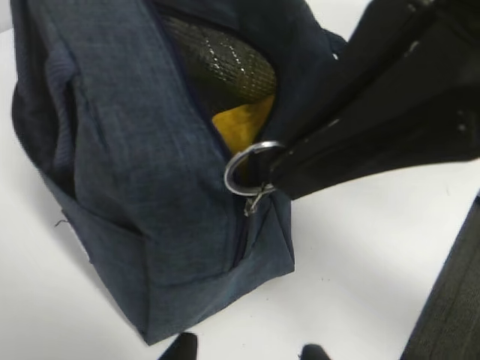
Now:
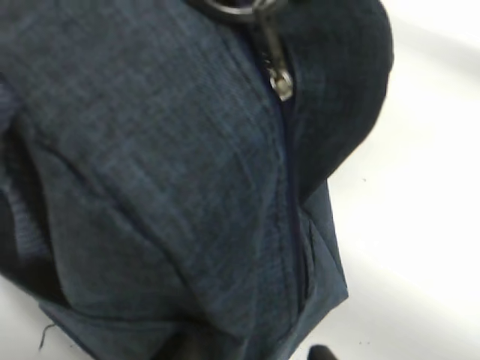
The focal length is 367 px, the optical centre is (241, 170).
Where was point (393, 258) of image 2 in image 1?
[383, 207]
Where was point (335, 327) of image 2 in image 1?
[323, 253]
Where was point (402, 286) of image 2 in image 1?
[387, 230]
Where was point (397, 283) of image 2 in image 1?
[383, 226]
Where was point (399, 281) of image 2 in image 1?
[385, 225]
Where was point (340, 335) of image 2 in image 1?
[326, 260]
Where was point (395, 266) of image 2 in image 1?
[384, 213]
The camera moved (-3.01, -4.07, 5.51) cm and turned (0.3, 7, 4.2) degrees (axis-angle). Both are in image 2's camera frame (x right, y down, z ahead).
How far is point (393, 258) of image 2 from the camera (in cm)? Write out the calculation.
In image 1: (383, 207)
Lens distortion: small
Corrected for the turn = (383, 207) rotated by (-0.3, -7, -4.2) degrees = (336, 199)
Disparity in y = 199 - 258 = -59 px
Pixels from centre = 199 - 170 = 29 px
Depth = (focal length × move down - pixels from centre × move ahead) / disparity = (367 × (-4.07) - 29 × 5.51) / (-59) = (-1493.69 - 159.79) / (-59) = -1653.48 / (-59) = 28.0 cm
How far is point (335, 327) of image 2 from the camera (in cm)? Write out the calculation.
In image 1: (323, 253)
Lens distortion: small
Corrected for the turn = (323, 253) rotated by (-0.3, -7, -4.2) degrees = (283, 249)
Disparity in y = 249 - 327 = -78 px
Pixels from centre = 249 - 170 = 79 px
Depth = (focal length × move down - pixels from centre × move ahead) / disparity = (367 × (-4.07) - 79 × 5.51) / (-78) = (-1493.69 - 435.29) / (-78) = -1928.98 / (-78) = 24.7 cm
